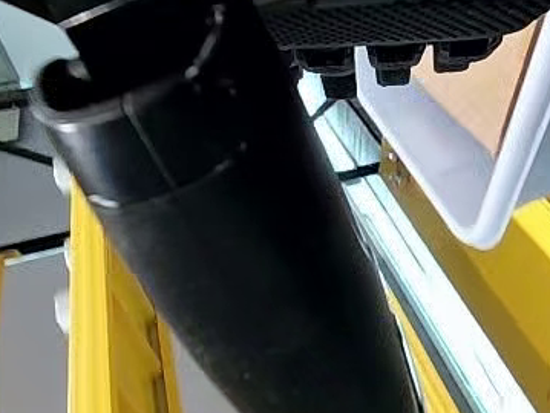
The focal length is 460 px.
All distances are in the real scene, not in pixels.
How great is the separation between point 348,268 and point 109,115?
35 mm

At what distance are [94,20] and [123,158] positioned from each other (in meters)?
0.015

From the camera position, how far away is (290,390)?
0.224 ft

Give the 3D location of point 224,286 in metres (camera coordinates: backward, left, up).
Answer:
(-0.060, 0.006, -0.010)

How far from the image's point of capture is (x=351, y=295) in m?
0.065

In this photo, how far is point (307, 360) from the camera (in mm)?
65

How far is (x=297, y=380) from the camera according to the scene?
67mm

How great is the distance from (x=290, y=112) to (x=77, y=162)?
0.082 ft

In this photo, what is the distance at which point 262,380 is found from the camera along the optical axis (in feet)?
0.222

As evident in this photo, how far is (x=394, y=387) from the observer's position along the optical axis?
0.242 feet

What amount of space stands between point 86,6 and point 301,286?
0.040 metres

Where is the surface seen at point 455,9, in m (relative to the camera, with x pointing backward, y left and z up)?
(-0.068, -0.027, 0.030)

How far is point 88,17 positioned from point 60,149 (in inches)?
0.59

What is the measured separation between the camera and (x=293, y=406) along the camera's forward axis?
70mm

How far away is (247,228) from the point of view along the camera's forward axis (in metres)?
0.057

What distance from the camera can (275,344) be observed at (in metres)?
0.064

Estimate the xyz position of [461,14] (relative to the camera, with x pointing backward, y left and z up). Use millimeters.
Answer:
(-70, -29, 31)
